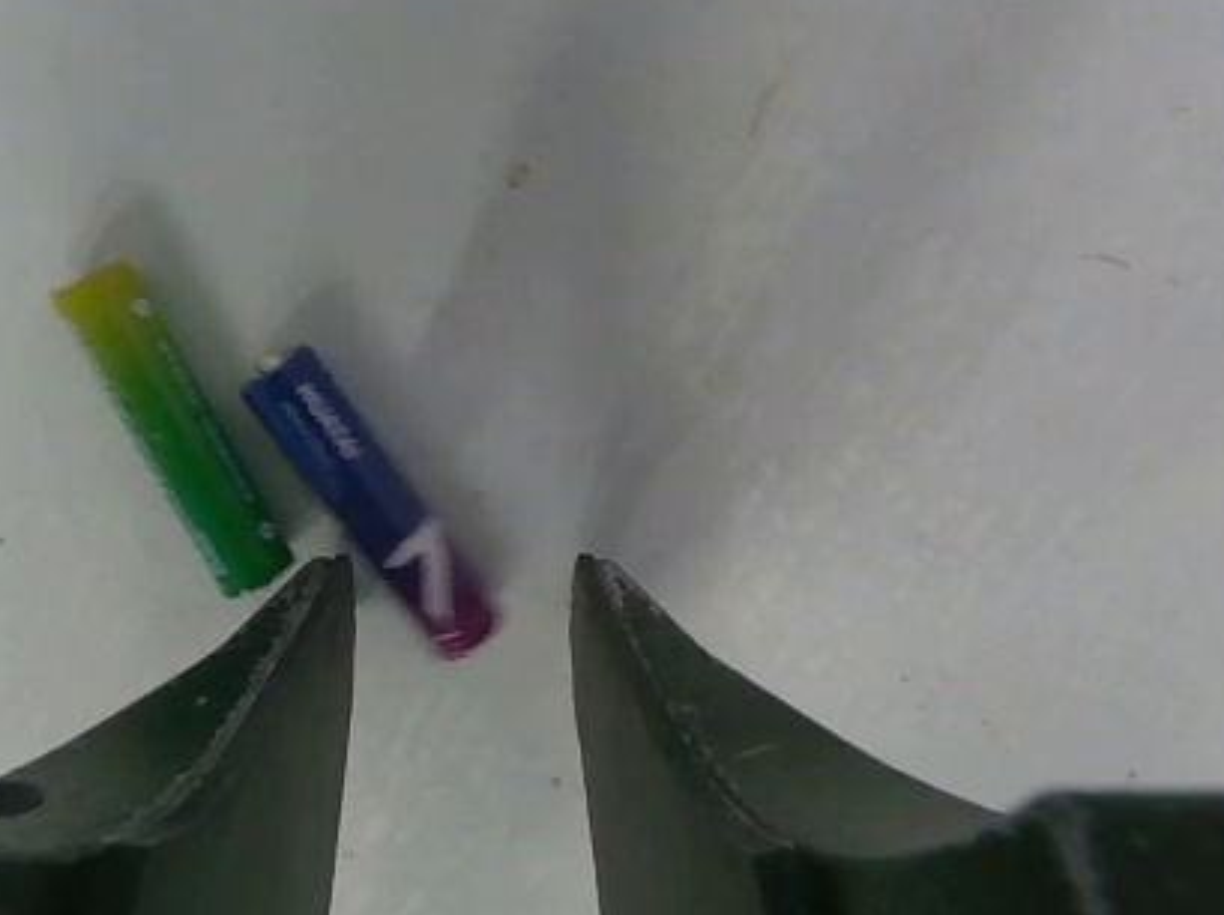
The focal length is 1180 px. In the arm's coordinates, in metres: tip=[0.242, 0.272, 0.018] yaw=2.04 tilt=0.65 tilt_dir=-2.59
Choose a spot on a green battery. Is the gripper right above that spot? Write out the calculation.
Green battery: at (112, 309)
Going straight down, the gripper lands at: (459, 582)
Gap right in the picture ~ -0.040 m
Gap up in the picture ~ 0.036 m
Picture right, in the arm's axes = (cos(yaw), sin(yaw)) = (cos(2.04), sin(2.04)) = (-0.452, 0.892)
Picture up, in the arm's axes = (-sin(yaw), cos(yaw)) = (-0.892, -0.452)
Move = gap right * picture right + gap up * picture up = -0.040 * (-0.452, 0.892) + 0.036 * (-0.892, -0.452) = (-0.014, -0.052) m
Goal = tip + move = (0.242, 0.272) + (-0.014, -0.052) = (0.228, 0.220) m
Distance to move = sqrt((-0.014)**2 + (-0.052)**2) = 0.054 m
Lined up (within 0.02 m)? 0.054 >= 0.02, so no
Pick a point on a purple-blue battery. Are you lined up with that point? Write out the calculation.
Purple-blue battery: at (306, 411)
Going straight down, the gripper lands at: (459, 582)
Gap right in the picture ~ -0.017 m
Gap up in the picture ~ 0.023 m
Picture right, in the arm's axes = (cos(yaw), sin(yaw)) = (cos(2.04), sin(2.04)) = (-0.452, 0.892)
Picture up, in the arm's axes = (-sin(yaw), cos(yaw)) = (-0.892, -0.452)
Move = gap right * picture right + gap up * picture up = -0.017 * (-0.452, 0.892) + 0.023 * (-0.892, -0.452) = (-0.013, -0.026) m
Goal = tip + move = (0.242, 0.272) + (-0.013, -0.026) = (0.229, 0.246) m
Distance to move = sqrt((-0.013)**2 + (-0.026)**2) = 0.029 m
Lined up (within 0.02 m)? 0.029 >= 0.02, so no
